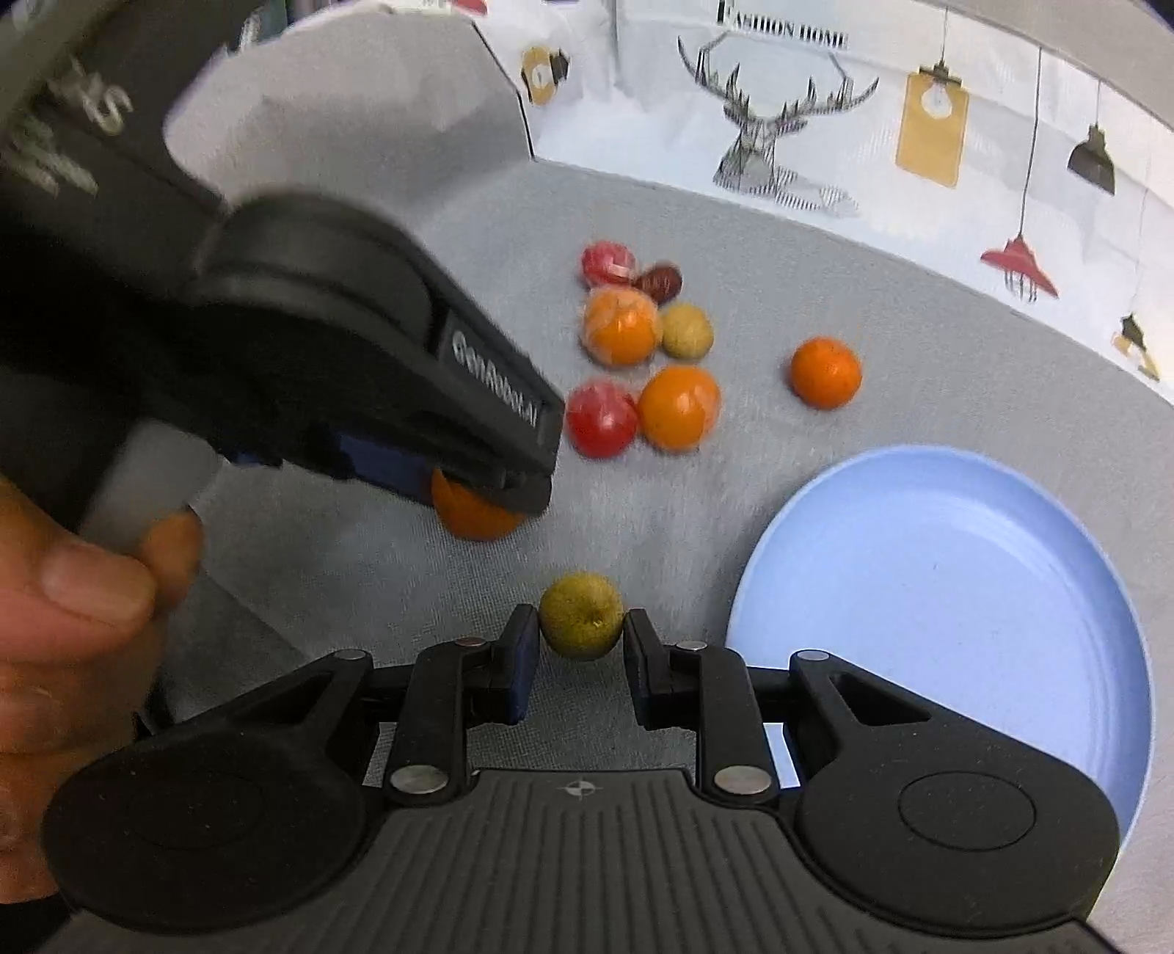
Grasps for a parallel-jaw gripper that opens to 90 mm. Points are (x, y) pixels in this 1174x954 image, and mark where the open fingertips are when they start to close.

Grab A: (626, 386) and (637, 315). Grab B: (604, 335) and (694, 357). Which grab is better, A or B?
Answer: A

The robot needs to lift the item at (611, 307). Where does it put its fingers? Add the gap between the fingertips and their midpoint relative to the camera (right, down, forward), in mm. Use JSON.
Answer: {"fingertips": [[566, 370], [719, 321]], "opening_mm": 88, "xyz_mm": [32, -75, 265]}

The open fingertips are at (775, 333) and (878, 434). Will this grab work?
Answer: Yes

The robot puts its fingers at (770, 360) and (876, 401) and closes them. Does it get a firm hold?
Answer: Yes

